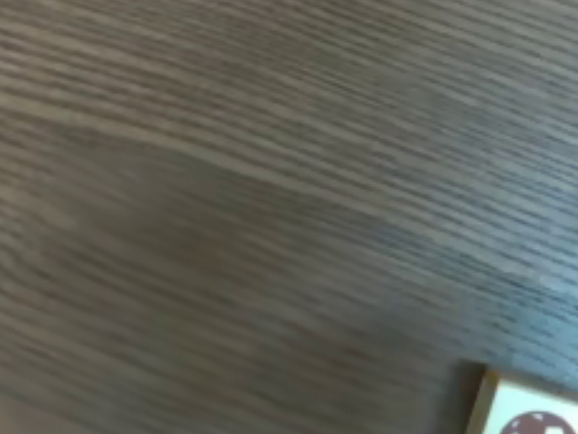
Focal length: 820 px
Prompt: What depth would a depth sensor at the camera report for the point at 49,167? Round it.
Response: 25 centimeters

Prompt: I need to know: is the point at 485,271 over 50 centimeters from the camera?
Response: no

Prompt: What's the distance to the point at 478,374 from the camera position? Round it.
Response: 23 centimeters

